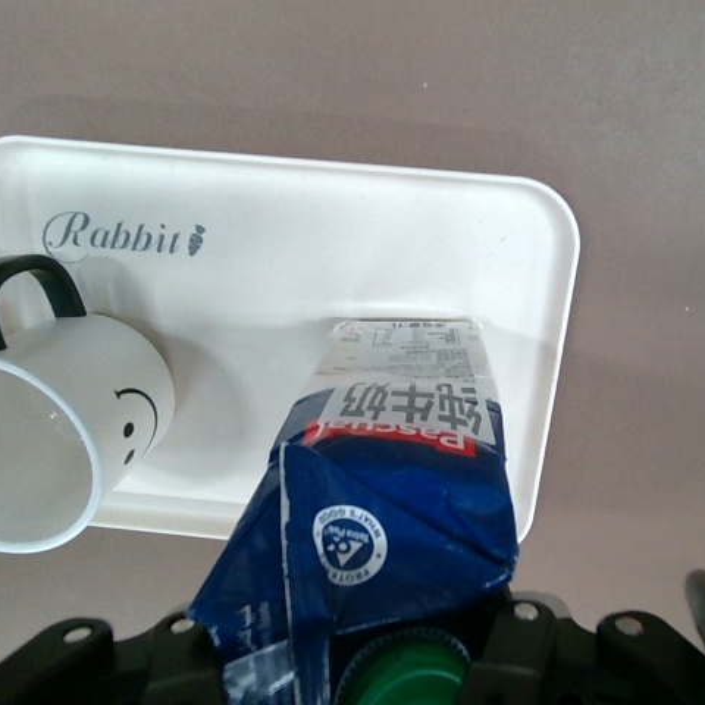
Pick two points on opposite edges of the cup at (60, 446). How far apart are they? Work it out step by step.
Physical size ≈ 13.0 cm
Edges: (60, 265), (60, 544)
Size in pixels = 544 - 265 = 279 px
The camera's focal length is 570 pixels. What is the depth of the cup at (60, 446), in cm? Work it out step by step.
Distance = focal length × physical size / size in pixels = 570 × 13.0 / 279 = 26.6 cm
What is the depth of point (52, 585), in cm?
36.9
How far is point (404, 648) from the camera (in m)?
0.12
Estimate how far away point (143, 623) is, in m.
0.38
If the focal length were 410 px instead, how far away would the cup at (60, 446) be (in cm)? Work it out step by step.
Distance = focal length × physical size / size in pixels = 410 × 13.0 / 279 = 19.1 cm
